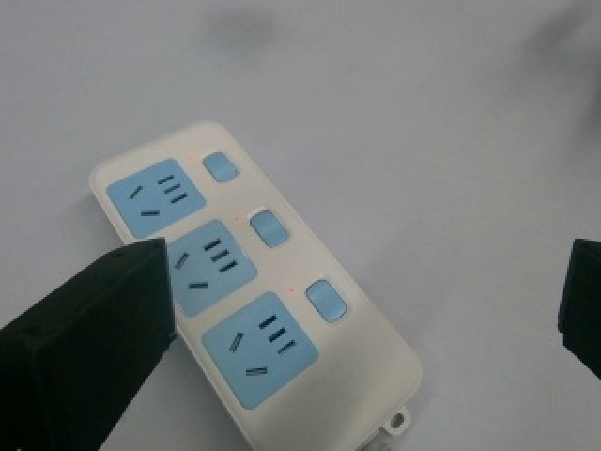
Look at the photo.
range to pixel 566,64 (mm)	317
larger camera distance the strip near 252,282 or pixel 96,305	strip near 252,282
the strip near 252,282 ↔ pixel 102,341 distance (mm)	107
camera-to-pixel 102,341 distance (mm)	68
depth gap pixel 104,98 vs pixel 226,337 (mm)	97
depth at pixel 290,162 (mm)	244
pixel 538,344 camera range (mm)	197
